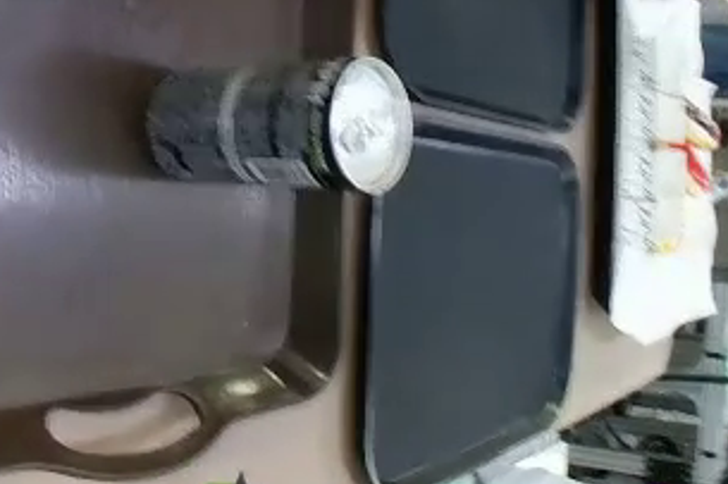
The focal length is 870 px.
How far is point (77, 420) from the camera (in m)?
0.347
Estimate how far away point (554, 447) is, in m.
1.157
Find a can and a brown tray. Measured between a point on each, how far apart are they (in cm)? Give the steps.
Can: pixel (321, 122), depth ≈ 31.5 cm
Brown tray: pixel (27, 272), depth ≈ 32.8 cm
Gap in the image plane ≈ 14.1 cm
Depth gap = 32.8 - 31.5 = 1.3 cm
Total distance = sqrt(gap in the image plane^2 + depth gap^2) = sqrt(14.1^2 + 1.3^2) = 14.2 cm
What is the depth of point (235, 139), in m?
0.342
